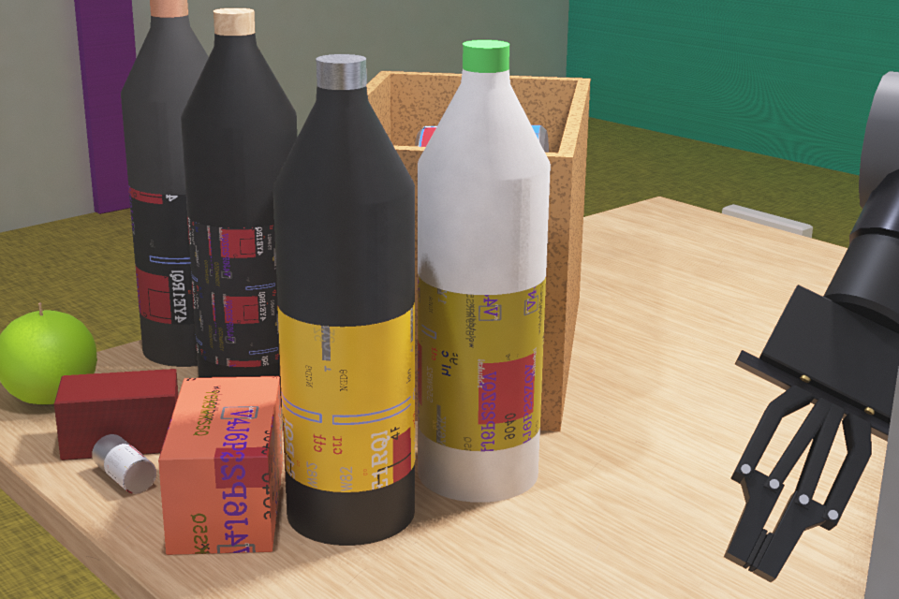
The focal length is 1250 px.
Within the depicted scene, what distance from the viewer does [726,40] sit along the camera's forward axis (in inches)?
189.87

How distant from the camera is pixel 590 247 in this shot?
1404mm

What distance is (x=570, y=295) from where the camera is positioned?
1.020 meters

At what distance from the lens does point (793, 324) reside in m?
0.630

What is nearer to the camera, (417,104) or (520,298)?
(520,298)

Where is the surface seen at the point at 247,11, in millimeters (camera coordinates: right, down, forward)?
(-150, -214, 933)

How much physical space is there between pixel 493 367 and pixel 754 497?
0.266m

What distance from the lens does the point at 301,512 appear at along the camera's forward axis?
2.714 ft

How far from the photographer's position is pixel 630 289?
1.278 meters

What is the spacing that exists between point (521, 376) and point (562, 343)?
10.9 cm

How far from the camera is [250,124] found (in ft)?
3.035

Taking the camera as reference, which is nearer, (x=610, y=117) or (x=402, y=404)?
(x=402, y=404)

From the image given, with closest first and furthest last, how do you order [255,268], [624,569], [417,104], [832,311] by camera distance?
[832,311] → [624,569] → [255,268] → [417,104]

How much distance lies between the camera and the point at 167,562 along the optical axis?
801 millimetres

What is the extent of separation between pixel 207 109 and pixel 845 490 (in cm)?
54.4

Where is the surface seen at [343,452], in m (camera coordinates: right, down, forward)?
(-0.068, 0.097, 0.797)

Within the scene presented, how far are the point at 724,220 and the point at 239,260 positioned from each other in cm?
73.7
